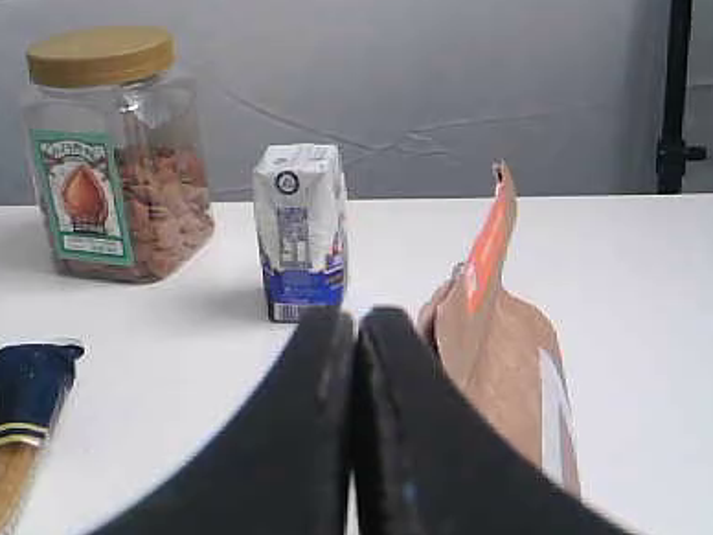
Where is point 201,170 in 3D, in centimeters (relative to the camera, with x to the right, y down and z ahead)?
(-11.7, -7.3, 67.4)

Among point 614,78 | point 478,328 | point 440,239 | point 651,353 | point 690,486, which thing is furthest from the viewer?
point 614,78

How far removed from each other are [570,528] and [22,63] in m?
1.004

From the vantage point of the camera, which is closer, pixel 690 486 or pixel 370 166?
pixel 690 486

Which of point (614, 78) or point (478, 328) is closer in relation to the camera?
point (478, 328)

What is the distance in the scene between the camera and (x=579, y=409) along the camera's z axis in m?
0.483

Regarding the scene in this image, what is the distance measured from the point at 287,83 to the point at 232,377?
50.4 centimetres

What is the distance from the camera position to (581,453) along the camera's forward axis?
453 millimetres

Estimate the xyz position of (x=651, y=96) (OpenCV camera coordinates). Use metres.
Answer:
(0.308, -0.179, 0.940)

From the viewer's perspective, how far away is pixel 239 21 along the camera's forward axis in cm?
93.5

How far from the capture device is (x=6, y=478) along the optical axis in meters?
0.431

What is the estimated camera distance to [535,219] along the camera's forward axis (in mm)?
683

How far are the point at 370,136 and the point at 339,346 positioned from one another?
2.911 feet

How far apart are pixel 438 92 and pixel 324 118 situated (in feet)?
0.414

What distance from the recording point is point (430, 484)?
0.249 ft

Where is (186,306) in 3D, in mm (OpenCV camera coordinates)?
(-113, 25, 606)

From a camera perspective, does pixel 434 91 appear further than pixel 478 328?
Yes

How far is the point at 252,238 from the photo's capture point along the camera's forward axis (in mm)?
689

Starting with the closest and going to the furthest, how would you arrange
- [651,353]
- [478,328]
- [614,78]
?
[478,328]
[651,353]
[614,78]

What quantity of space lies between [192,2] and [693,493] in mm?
710

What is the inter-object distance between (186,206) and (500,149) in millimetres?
434

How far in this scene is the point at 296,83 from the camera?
3.145 feet

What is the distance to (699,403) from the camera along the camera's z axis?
481mm
